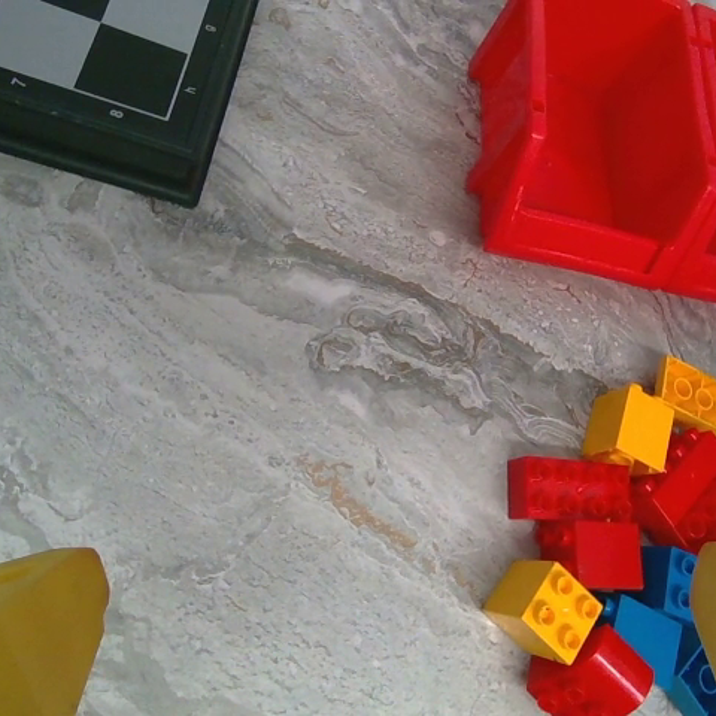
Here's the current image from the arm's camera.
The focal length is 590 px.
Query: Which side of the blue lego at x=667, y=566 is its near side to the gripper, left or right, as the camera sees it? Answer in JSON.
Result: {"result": "left"}
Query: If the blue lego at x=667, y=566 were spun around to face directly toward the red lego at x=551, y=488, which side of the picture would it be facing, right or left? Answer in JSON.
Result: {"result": "left"}
